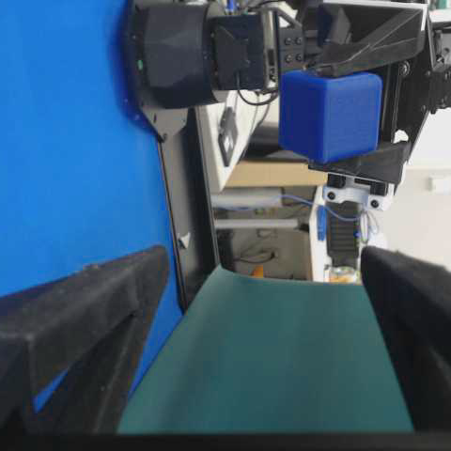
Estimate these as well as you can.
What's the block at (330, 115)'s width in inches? 2.1 inches.
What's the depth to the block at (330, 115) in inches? 11.8 inches.
